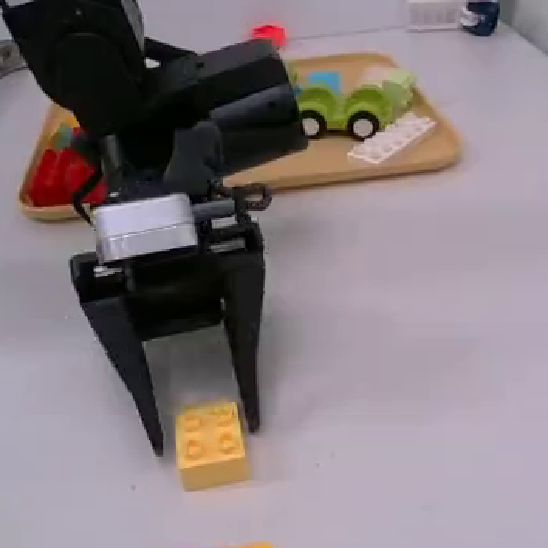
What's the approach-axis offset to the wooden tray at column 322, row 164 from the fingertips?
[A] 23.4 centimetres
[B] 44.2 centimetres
B
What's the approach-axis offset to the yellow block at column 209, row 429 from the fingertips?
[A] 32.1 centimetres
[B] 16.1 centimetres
B
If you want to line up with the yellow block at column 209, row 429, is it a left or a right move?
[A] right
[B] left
B
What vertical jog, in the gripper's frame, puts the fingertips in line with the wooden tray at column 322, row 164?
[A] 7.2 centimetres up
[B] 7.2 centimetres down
B
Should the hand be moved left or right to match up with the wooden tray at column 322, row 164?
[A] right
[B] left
A
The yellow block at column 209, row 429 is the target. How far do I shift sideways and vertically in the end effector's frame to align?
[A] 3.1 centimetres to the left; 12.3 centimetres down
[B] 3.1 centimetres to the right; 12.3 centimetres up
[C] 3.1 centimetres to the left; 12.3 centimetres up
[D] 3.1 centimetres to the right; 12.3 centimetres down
A
